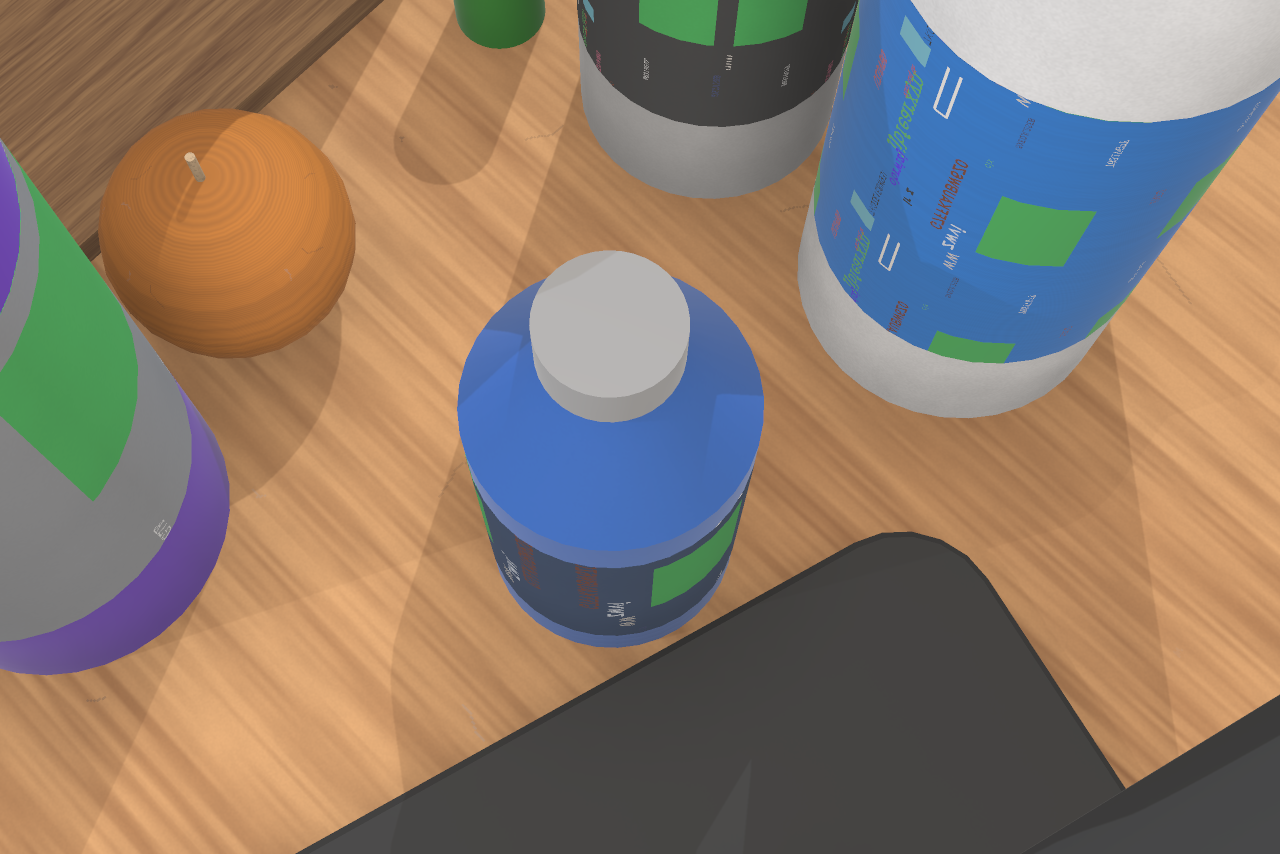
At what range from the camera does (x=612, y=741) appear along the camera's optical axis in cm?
38.5

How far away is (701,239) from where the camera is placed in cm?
44.4

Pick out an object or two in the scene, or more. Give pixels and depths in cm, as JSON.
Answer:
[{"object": "bottle", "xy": [611, 446], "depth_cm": 29.9}]

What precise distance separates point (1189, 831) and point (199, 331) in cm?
30.1

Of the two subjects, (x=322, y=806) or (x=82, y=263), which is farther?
(x=322, y=806)

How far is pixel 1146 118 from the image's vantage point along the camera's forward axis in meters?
0.28

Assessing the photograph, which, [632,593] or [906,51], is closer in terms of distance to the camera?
[906,51]

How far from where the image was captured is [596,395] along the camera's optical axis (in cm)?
28.1

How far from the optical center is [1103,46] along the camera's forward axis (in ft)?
0.86

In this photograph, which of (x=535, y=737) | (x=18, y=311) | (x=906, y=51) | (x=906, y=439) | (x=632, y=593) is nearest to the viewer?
(x=18, y=311)

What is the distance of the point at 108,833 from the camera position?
1.263ft

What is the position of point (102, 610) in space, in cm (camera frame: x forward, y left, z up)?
(36.7, 12.9, -4.4)

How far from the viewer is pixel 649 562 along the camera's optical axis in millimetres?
327

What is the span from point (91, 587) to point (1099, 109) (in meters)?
0.24

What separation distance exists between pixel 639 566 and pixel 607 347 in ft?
0.20

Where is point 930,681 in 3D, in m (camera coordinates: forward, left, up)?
(0.391, -0.074, -0.065)

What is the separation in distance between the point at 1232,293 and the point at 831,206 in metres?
0.14

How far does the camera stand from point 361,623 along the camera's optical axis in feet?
1.33
